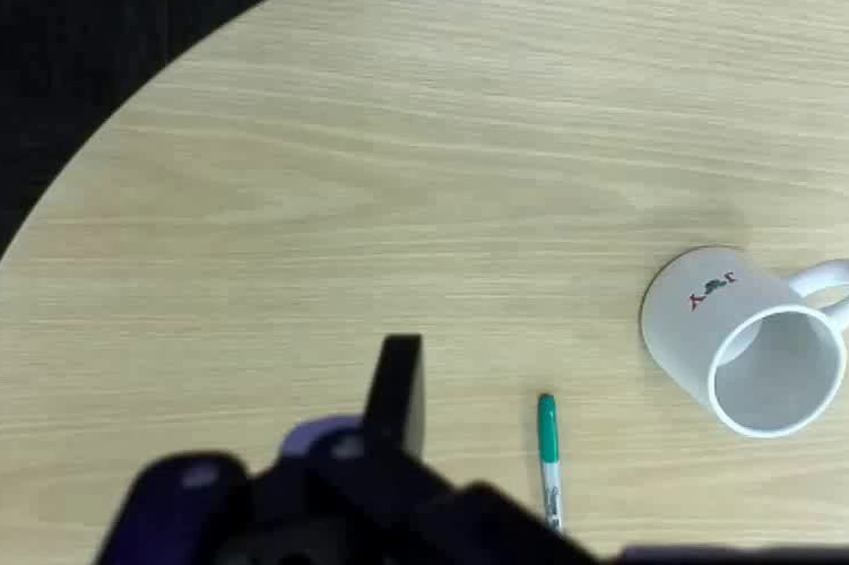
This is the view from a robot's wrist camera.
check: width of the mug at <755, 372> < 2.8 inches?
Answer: No
